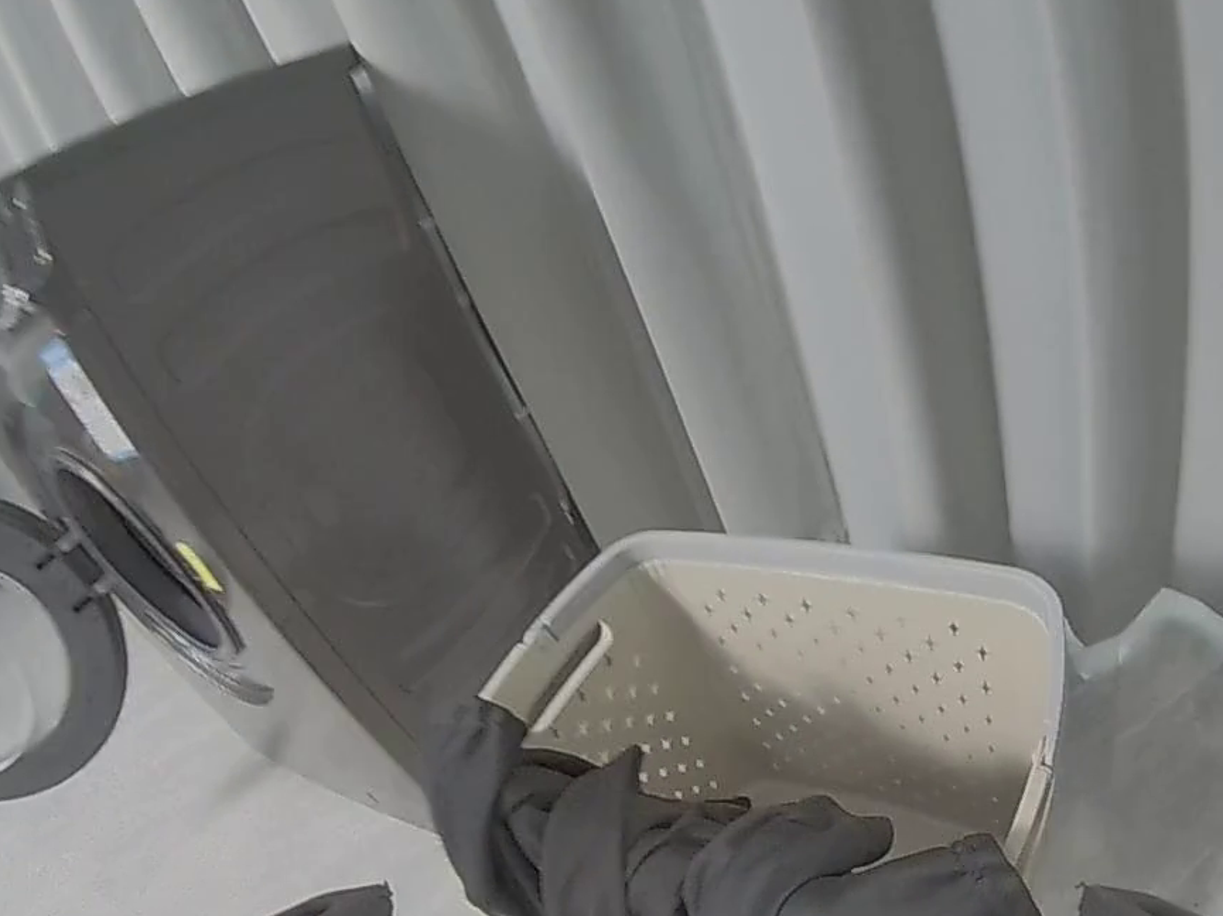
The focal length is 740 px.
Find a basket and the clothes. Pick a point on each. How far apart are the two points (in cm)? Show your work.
Basket: pixel (827, 660), depth ≈ 61.3 cm
Clothes: pixel (747, 911), depth ≈ 34.8 cm
Offset in the image plane ≈ 11.3 cm
Depth offset = 61.3 - 34.8 = 26.5 cm
Distance = sqrt(offset in the image plane^2 + depth offset^2) = sqrt(11.3^2 + 26.5^2) = 28.8 cm
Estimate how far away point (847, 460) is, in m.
0.831
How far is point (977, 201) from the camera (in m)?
0.585
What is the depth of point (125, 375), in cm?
47.3
